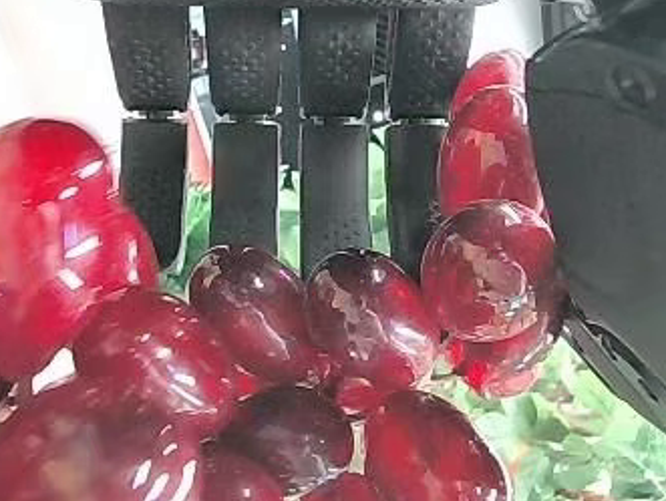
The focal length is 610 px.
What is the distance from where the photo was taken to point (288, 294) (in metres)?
0.08

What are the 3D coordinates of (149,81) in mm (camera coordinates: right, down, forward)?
(-35, -33, 114)

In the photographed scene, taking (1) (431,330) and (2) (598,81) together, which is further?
(1) (431,330)

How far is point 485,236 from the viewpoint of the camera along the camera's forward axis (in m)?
0.08

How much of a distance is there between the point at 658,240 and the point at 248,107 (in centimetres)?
8.6

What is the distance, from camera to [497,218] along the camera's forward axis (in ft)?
0.26

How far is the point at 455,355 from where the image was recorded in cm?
8.6

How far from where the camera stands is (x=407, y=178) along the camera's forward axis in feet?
0.39

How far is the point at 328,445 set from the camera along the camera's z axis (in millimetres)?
83

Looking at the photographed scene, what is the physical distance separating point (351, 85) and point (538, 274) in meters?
0.06

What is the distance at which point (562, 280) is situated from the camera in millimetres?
79

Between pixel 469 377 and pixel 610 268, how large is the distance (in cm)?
2.7

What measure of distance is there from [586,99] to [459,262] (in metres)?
0.03

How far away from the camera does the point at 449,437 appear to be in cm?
8.3

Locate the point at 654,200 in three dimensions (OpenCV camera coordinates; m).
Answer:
(0.030, -0.005, 0.060)

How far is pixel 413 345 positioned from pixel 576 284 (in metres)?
0.02

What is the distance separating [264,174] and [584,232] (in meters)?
0.07

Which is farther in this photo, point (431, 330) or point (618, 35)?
point (431, 330)

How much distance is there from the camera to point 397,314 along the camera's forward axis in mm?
82

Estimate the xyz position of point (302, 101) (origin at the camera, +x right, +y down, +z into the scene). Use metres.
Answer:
(-0.006, -0.031, 0.124)
